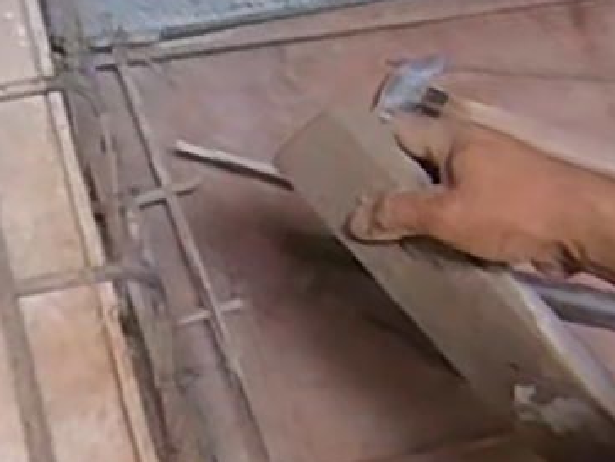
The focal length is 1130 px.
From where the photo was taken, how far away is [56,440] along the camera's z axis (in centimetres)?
53.2

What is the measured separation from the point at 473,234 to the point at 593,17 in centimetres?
60.3

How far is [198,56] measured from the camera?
1.066 metres

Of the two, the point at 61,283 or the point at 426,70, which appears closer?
the point at 61,283

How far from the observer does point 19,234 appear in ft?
2.010

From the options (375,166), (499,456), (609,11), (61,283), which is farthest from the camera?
(609,11)

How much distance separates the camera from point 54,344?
0.567 m

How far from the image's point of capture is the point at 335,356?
899mm

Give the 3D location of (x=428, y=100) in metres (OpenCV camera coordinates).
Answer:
(0.108, -0.117, 1.031)

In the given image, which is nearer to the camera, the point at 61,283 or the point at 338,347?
the point at 61,283

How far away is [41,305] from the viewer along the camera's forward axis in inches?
22.95

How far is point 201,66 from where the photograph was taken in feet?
3.474

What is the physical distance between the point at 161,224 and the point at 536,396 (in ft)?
1.229

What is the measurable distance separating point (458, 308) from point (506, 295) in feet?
0.093

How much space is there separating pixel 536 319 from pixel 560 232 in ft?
0.259

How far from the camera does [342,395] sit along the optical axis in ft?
2.867

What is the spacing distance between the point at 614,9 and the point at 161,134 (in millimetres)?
481

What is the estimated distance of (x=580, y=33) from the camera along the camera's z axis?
3.715 ft

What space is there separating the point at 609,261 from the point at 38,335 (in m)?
0.290

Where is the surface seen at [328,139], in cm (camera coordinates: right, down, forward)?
(1.2, -5.3, 65.7)

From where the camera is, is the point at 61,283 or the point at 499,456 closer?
the point at 61,283

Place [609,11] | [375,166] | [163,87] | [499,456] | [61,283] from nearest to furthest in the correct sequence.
1. [61,283]
2. [375,166]
3. [499,456]
4. [163,87]
5. [609,11]

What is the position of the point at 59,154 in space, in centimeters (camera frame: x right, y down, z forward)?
(-14.1, -4.3, 63.8)
